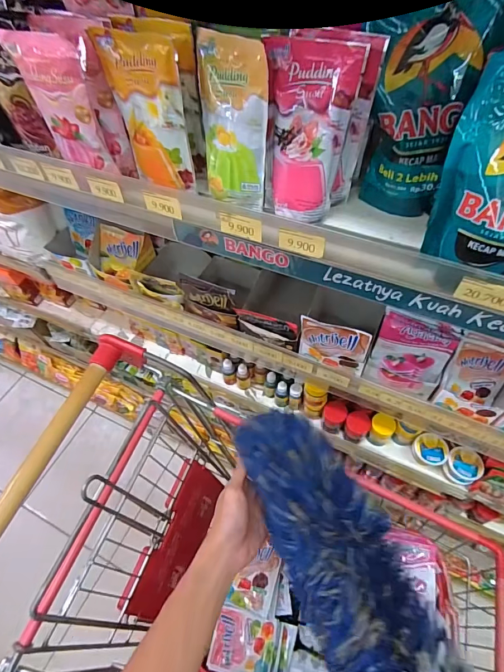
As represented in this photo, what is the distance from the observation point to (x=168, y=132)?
0.425 m

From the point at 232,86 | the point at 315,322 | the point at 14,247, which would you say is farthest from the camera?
the point at 14,247

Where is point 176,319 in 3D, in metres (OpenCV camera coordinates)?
(-0.135, -0.029, 0.685)

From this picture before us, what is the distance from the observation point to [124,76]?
15.80 inches

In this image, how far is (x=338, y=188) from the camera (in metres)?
0.447

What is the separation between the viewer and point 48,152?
1.730ft

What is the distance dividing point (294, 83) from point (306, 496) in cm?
42.4

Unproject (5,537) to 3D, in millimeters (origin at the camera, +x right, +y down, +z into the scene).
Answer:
(-745, 612, 1161)

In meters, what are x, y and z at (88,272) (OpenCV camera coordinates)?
(-0.307, -0.119, 0.719)

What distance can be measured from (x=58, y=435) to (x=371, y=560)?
426 mm

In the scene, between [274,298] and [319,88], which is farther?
[274,298]

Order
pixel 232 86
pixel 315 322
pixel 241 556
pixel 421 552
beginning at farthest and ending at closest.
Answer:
1. pixel 421 552
2. pixel 315 322
3. pixel 241 556
4. pixel 232 86

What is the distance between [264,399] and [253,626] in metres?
0.389

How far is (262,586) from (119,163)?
66.0cm

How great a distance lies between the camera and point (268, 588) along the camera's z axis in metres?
0.605

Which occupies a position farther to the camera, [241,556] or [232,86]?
[241,556]

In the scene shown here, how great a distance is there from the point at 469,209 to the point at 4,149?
56.2 centimetres

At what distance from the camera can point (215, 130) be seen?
0.415m

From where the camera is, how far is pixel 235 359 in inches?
31.89

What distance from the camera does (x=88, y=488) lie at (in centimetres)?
47.3

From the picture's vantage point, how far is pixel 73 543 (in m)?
0.477

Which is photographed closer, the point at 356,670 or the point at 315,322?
the point at 356,670

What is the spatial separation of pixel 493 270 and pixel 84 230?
702mm
